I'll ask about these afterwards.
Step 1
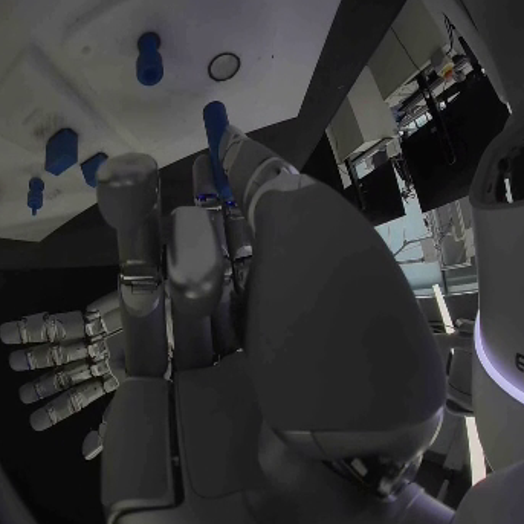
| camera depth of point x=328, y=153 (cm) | 131.1 |
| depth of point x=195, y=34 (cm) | 7.9 |
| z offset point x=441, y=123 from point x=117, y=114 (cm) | 49.2 |
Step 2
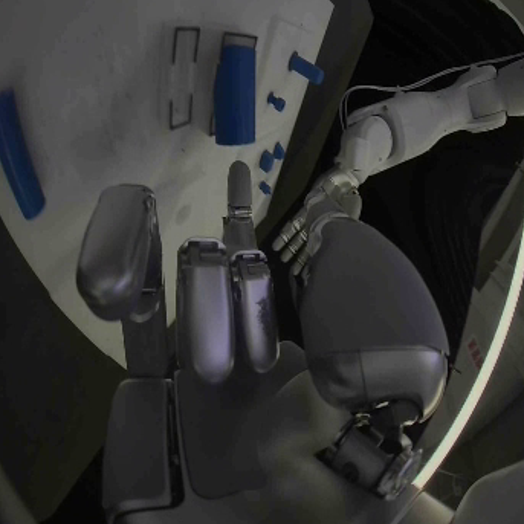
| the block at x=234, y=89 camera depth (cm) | 12.3 |
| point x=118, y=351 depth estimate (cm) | 19.8 |
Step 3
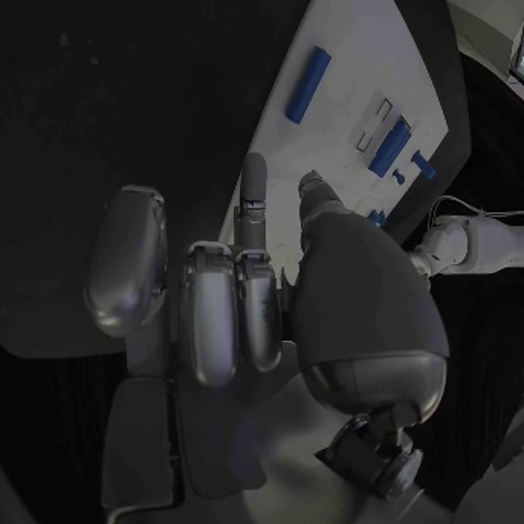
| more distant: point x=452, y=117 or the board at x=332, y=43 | point x=452, y=117 |
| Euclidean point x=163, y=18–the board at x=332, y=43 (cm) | 12.3 |
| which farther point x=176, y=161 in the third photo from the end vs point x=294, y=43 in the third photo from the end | point x=176, y=161 in the third photo from the end |
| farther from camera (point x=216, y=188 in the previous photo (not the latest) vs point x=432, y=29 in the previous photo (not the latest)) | point x=432, y=29 in the previous photo (not the latest) |
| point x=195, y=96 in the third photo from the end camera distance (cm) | 12.6 |
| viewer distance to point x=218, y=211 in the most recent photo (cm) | 20.5 |
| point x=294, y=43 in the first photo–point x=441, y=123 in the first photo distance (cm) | 97.9 |
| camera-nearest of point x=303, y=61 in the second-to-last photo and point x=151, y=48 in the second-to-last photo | point x=151, y=48 in the second-to-last photo |
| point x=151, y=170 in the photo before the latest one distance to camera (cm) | 14.1 |
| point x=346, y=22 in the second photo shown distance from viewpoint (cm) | 25.9 |
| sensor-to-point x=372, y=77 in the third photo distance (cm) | 14.7 |
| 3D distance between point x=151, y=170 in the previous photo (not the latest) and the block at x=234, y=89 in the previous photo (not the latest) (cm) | 8.0 |
